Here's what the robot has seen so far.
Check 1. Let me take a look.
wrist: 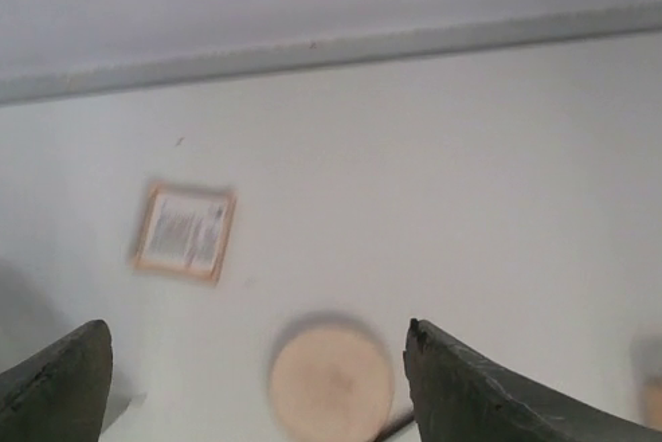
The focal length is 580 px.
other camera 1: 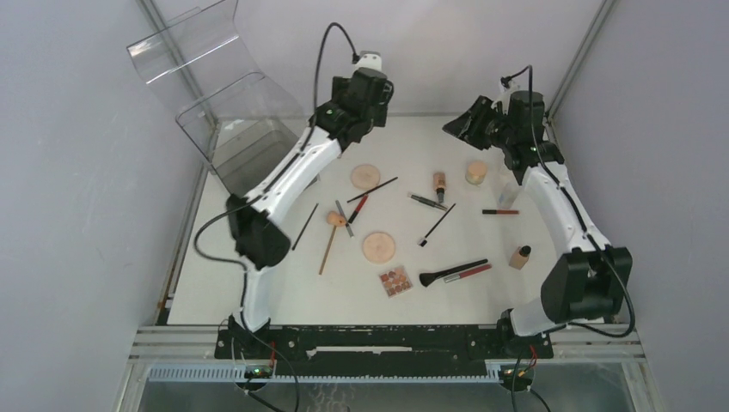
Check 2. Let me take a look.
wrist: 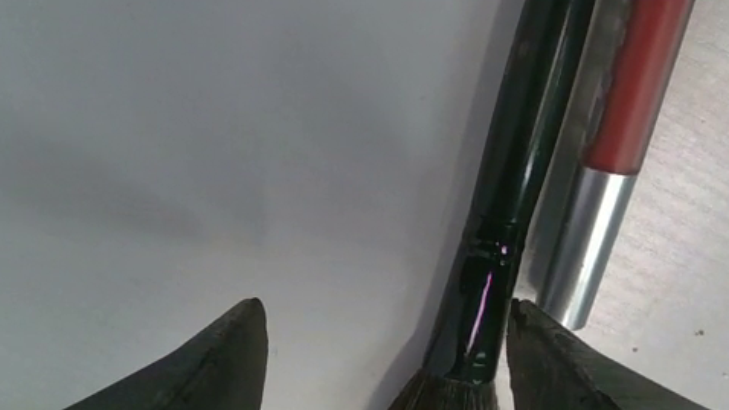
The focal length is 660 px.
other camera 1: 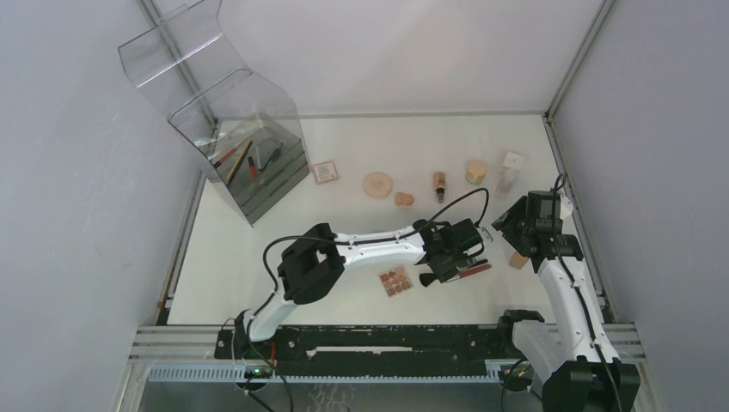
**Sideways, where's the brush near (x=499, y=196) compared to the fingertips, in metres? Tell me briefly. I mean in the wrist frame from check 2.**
Roughly 0.026 metres right for the brush near (x=499, y=196).

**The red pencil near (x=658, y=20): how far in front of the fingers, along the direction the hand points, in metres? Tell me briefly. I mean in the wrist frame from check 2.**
Roughly 0.031 metres.

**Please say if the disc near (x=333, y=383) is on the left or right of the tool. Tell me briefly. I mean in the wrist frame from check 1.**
Right.

